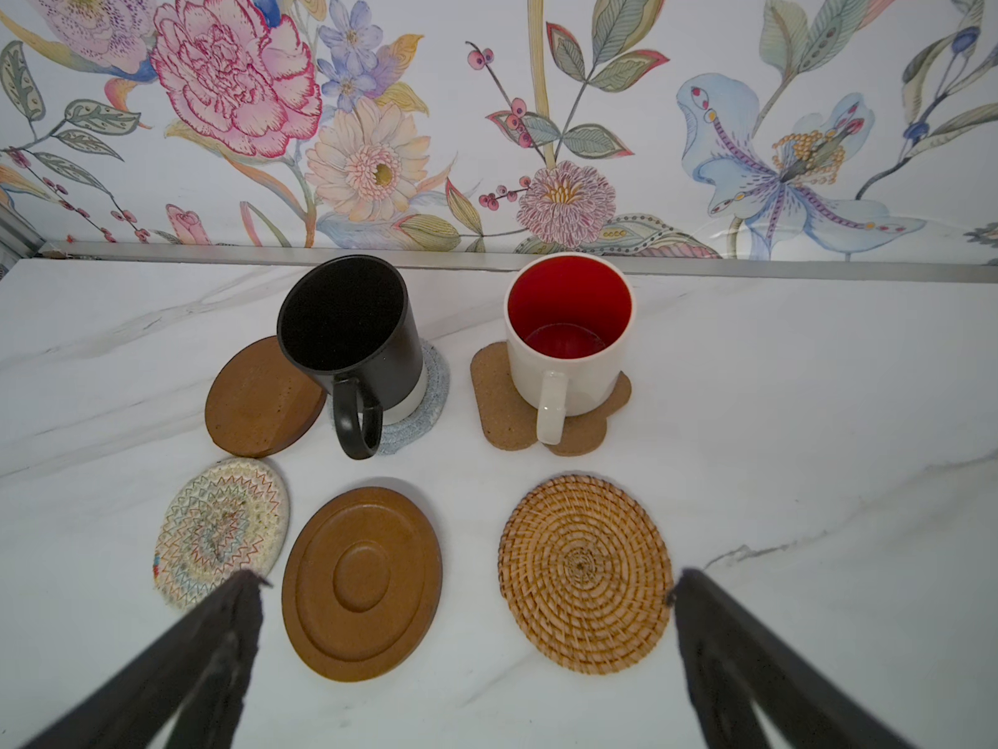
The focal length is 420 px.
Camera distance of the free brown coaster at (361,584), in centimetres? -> 28
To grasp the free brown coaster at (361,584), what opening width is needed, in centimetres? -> 11
